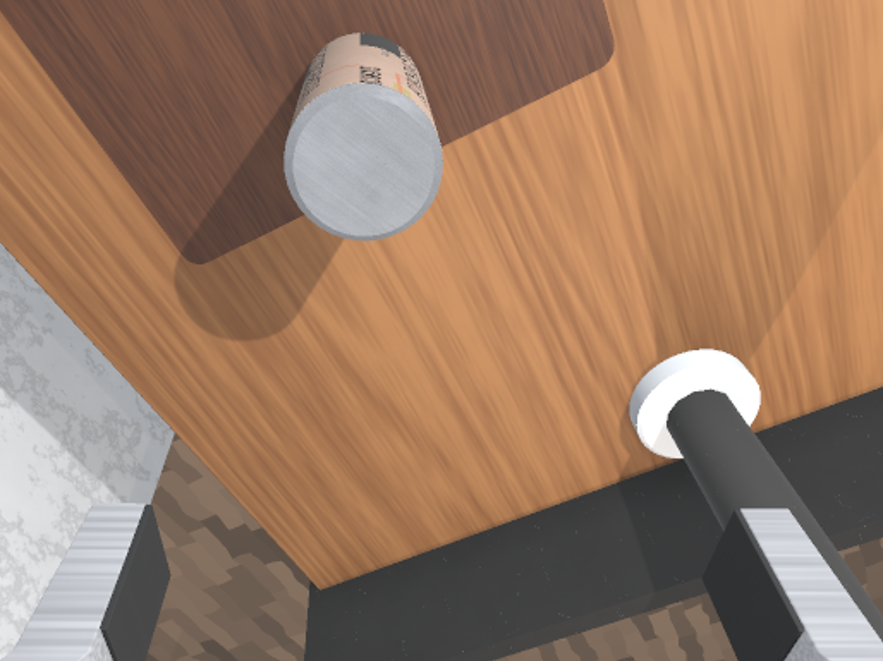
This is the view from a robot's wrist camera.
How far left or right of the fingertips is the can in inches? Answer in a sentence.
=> The left/right displacement of the can relative to the tool tip is 0.8 in left.
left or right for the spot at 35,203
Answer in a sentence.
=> To reach the spot at 35,203, the hand has to go left.
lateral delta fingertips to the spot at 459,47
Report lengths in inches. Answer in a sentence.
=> The left/right displacement of the spot at 459,47 relative to the tool tip is 1.1 in right.
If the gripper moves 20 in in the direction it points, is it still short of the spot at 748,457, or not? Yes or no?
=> No
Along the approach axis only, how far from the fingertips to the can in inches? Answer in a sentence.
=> The forward offset of the can from the gripper's fingertips along the tool axis is 7.4 in.
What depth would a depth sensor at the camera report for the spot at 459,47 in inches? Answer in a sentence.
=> The range from the camera to the spot at 459,47 is 14.5 in.
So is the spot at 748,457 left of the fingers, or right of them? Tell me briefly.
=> The spot at 748,457 lies to the gripper's right.
